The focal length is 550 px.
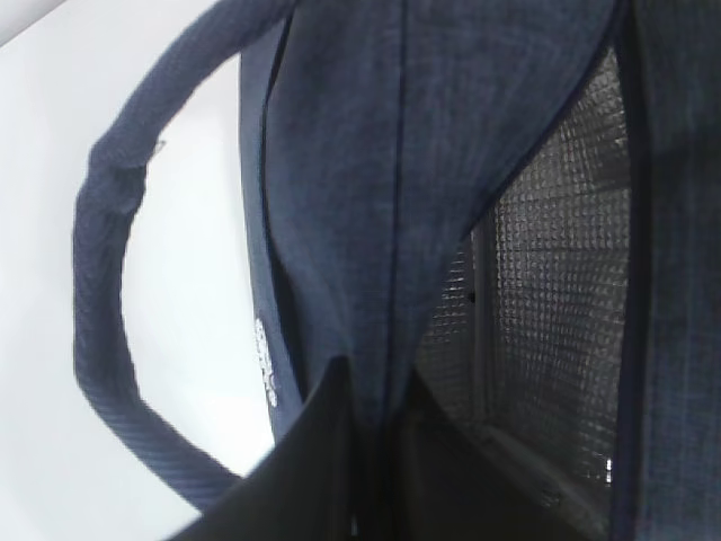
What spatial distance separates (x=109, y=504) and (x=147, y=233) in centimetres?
18.7

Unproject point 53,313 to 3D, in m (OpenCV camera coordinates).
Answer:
(-0.217, 0.044, 0.396)

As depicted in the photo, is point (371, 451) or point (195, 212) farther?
point (195, 212)

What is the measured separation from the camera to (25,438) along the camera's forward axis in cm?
40.2

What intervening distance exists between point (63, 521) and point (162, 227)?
0.221 meters

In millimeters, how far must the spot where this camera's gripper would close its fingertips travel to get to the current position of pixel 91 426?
339

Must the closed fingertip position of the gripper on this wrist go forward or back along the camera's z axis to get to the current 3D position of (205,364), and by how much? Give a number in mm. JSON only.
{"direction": "forward", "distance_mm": 244}

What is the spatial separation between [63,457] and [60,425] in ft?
0.073

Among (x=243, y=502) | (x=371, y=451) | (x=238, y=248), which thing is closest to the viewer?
(x=243, y=502)

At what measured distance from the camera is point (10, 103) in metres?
0.405

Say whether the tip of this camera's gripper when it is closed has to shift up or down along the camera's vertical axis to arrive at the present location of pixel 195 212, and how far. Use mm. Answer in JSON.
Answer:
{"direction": "up", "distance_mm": 58}

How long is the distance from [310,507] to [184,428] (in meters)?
0.332

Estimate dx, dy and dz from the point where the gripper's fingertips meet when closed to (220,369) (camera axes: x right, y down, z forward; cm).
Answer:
(-9.3, 4.4, 24.1)

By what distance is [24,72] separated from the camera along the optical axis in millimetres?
401

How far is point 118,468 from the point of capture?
1.251 feet

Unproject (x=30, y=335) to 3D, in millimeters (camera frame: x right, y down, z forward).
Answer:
(-237, 60, 402)

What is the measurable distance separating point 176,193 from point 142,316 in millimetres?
86

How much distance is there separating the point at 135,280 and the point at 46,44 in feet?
0.591

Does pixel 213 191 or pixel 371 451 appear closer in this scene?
pixel 371 451

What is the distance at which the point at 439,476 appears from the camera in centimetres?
7.4

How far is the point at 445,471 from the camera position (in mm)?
75

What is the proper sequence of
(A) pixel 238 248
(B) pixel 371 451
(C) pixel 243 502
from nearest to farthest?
(C) pixel 243 502, (B) pixel 371 451, (A) pixel 238 248

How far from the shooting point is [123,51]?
378mm

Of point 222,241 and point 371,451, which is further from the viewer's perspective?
point 222,241

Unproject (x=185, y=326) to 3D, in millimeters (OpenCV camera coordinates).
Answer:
(-116, 49, 368)

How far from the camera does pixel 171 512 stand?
1.214 ft

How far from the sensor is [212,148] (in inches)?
14.26
